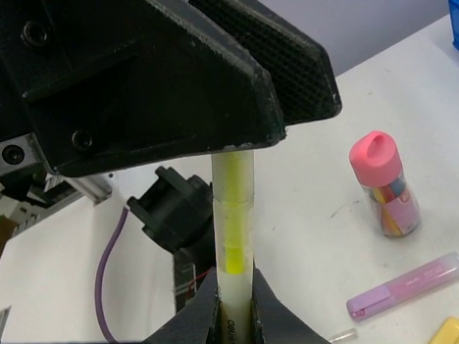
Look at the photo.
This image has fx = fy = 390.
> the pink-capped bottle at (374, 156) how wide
about 3.6 centimeters
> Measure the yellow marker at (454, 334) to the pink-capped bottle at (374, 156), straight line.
about 16.7 centimeters
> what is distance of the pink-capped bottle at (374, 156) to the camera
about 33.3 centimeters
